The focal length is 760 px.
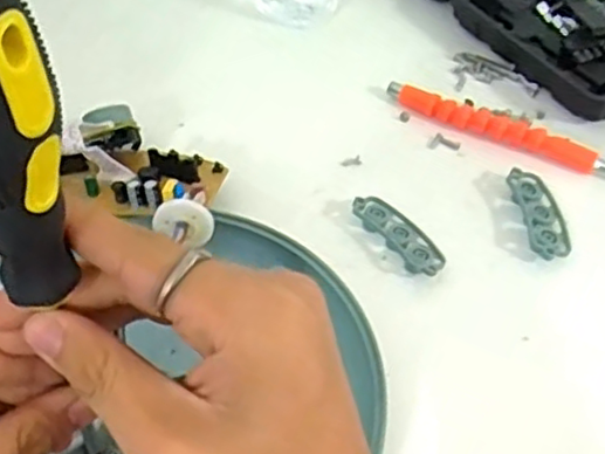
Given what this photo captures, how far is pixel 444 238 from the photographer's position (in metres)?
0.46

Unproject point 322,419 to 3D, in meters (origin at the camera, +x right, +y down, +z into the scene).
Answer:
(0.006, 0.055, 0.219)

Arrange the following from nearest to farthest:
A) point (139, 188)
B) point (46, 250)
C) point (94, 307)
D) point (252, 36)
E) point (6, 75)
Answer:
point (6, 75), point (46, 250), point (94, 307), point (139, 188), point (252, 36)

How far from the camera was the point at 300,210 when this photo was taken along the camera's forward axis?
0.48m

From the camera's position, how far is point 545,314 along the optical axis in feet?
1.39

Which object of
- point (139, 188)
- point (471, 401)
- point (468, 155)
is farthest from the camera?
point (468, 155)

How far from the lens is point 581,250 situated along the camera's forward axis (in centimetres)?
44.6

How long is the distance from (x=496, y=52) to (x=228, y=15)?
0.22 meters

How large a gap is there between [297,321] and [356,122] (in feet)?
1.08

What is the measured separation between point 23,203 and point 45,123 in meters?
0.02

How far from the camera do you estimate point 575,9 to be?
57.6cm

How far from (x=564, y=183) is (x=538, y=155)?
2.7 centimetres

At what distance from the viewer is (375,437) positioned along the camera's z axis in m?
0.36

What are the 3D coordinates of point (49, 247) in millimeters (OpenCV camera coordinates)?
(-69, 6, 209)

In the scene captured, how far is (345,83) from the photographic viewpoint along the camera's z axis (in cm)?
55.8

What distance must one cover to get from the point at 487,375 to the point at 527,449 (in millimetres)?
44

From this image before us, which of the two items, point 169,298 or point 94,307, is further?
point 94,307

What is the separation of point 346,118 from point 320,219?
0.314ft

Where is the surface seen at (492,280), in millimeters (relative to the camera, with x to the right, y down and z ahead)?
(109, 31, 439)

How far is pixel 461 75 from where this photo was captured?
557mm

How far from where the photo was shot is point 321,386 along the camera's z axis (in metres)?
0.22

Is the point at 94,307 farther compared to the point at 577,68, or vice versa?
the point at 577,68

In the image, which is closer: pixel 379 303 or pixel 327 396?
pixel 327 396
